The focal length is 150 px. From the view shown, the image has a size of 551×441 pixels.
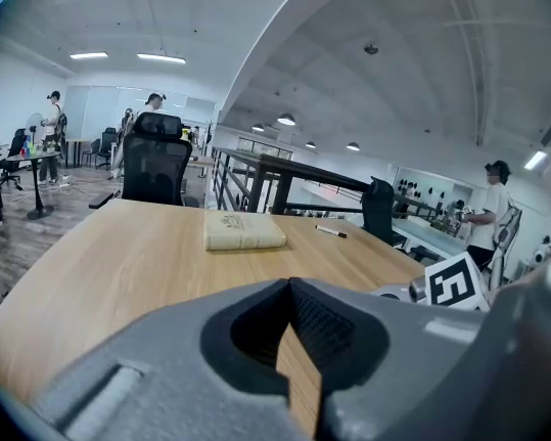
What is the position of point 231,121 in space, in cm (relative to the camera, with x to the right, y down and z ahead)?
(-185.2, -395.8, 541.2)

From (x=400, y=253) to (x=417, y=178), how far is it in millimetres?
6396

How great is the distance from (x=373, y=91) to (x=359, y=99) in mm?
623

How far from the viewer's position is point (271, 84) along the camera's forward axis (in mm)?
3668

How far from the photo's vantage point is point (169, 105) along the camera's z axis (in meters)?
3.19

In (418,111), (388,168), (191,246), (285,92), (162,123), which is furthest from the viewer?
(388,168)

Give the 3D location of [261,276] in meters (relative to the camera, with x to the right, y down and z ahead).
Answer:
(-0.033, 0.127, 0.341)

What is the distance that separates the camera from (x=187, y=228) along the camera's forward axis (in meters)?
0.44

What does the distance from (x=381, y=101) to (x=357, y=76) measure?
1.24 metres

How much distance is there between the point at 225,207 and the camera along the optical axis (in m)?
1.65

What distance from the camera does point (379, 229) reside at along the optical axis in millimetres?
984

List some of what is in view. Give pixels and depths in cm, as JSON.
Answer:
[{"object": "black office chair", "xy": [153, 162], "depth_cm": 92.2}]

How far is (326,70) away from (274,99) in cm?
256.4

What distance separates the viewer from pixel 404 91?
2.19m

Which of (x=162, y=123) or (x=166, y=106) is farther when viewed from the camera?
(x=166, y=106)

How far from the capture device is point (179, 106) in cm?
333.5

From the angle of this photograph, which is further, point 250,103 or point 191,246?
point 250,103

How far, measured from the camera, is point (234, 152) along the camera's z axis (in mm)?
1233
